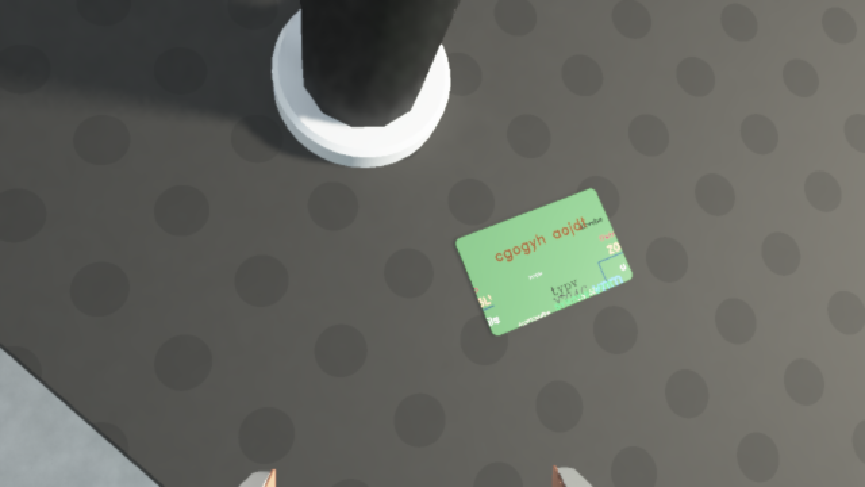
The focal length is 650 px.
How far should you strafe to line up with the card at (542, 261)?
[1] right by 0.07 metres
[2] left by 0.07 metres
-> [1] right by 0.07 metres
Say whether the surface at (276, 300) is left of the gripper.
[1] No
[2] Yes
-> [2] Yes
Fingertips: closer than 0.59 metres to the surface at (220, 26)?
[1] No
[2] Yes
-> [2] Yes
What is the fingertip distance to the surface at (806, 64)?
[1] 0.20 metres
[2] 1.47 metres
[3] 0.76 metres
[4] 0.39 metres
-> [4] 0.39 metres
